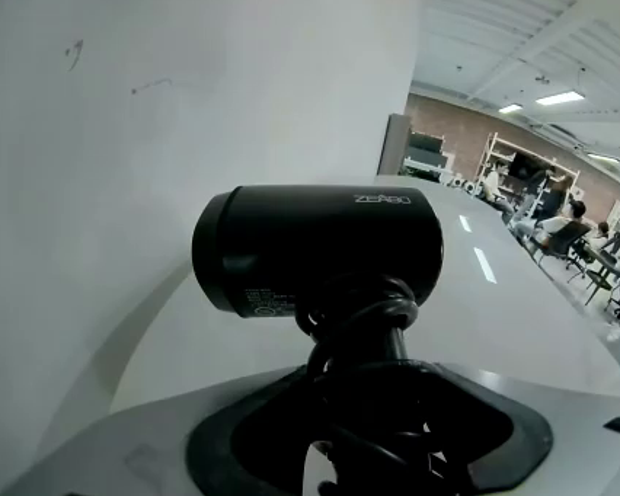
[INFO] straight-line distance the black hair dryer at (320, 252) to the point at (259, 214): 0.04 m
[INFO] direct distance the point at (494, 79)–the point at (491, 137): 2.04 m
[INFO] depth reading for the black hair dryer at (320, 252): 0.11 m
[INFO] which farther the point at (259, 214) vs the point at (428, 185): the point at (428, 185)
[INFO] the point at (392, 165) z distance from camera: 1.33 m
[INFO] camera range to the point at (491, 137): 3.73 m
